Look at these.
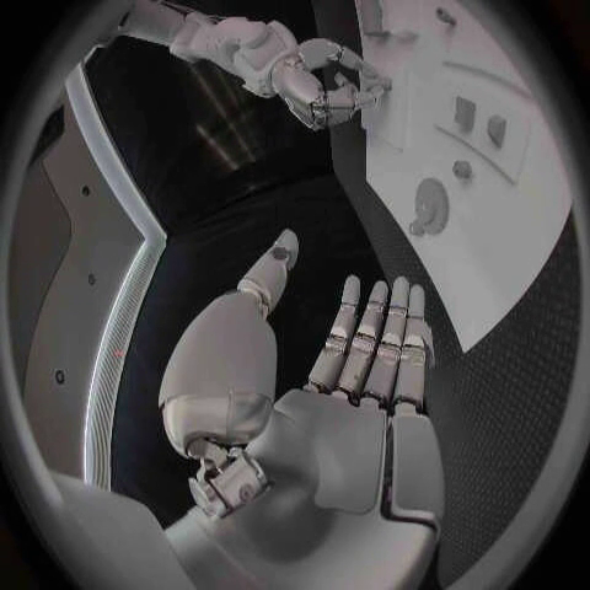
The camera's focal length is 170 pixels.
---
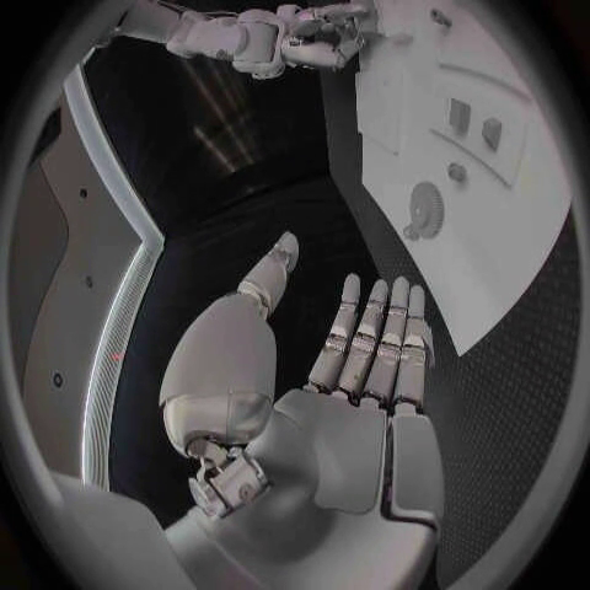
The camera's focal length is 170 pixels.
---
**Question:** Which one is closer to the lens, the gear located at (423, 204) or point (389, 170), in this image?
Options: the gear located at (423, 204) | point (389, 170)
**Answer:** the gear located at (423, 204)

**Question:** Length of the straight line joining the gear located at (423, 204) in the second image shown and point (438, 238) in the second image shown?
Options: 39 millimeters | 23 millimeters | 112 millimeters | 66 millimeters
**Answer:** 39 millimeters

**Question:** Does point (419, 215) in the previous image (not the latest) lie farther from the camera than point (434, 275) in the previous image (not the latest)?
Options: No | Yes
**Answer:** No

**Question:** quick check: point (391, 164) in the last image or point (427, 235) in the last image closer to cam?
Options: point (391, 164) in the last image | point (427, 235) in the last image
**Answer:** point (427, 235) in the last image

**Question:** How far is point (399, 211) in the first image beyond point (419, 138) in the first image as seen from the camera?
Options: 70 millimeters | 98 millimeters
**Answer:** 98 millimeters

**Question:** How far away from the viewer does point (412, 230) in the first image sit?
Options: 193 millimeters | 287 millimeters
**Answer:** 193 millimeters

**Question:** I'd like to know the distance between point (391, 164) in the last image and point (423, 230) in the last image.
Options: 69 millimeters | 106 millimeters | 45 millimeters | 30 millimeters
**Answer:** 106 millimeters

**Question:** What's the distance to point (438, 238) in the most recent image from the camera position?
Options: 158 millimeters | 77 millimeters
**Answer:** 158 millimeters

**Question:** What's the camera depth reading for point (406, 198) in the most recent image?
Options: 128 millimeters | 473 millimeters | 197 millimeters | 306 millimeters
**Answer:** 197 millimeters

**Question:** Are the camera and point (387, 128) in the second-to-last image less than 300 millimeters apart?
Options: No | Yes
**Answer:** Yes

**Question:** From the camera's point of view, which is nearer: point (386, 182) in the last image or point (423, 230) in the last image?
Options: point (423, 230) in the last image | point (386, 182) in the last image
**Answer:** point (423, 230) in the last image

